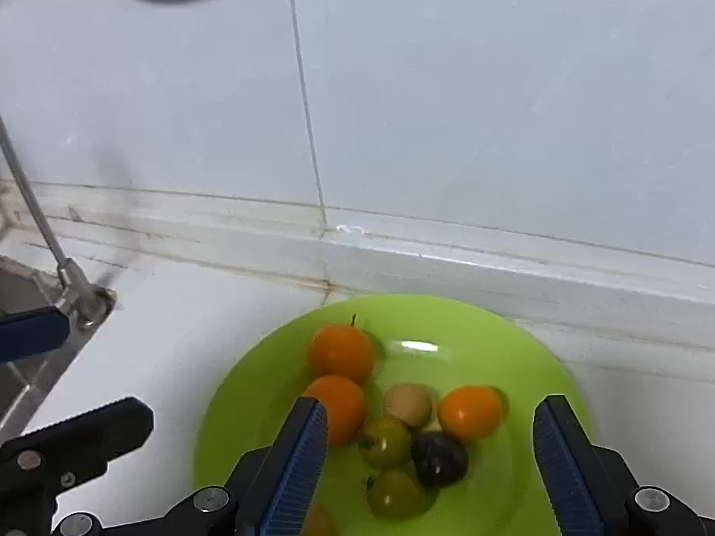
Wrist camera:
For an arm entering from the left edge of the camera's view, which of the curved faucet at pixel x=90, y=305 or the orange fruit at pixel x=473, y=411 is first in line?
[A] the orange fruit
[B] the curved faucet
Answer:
B
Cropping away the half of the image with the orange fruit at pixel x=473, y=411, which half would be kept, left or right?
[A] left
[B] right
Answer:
A
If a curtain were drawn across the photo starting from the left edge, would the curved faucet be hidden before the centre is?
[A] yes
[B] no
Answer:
A
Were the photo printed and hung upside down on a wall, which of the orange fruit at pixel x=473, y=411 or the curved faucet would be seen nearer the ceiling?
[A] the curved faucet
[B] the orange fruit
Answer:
B
